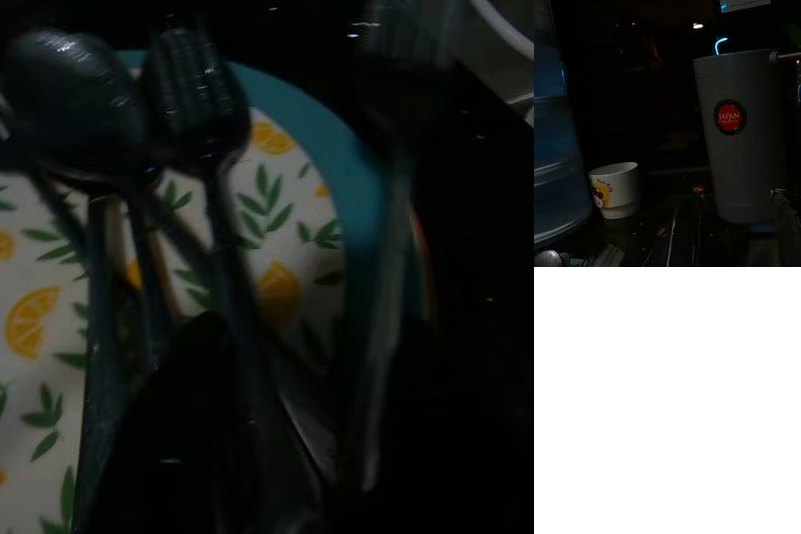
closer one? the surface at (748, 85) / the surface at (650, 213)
the surface at (748, 85)
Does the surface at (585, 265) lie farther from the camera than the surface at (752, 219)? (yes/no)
no
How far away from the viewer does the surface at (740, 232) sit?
roughly 48 centimeters
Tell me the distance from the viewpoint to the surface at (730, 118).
roughly 45 centimeters
